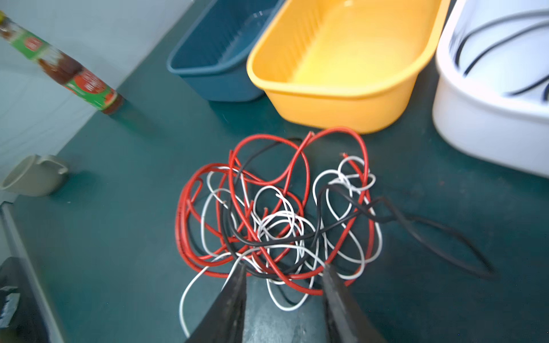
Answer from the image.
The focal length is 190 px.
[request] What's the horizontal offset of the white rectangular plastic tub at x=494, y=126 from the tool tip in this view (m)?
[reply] 0.13 m to the right, approximately.
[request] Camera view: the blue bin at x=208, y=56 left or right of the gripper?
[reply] I'm going with left.
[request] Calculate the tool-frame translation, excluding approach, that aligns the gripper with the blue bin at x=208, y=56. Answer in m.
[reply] The alignment correction needed for the blue bin at x=208, y=56 in the tool frame is 0.13 m to the left and 0.10 m up.
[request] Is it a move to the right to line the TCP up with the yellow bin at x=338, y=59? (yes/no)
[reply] Yes
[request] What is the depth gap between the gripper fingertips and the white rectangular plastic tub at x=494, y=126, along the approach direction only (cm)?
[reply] Still 5 cm.
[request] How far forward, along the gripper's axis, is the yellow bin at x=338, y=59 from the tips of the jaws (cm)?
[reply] Still 23 cm.
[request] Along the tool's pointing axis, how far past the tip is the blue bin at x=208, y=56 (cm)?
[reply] Roughly 32 cm ahead of the tips.
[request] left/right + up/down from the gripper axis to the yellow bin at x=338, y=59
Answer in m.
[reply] It's 0.08 m to the right and 0.09 m up.
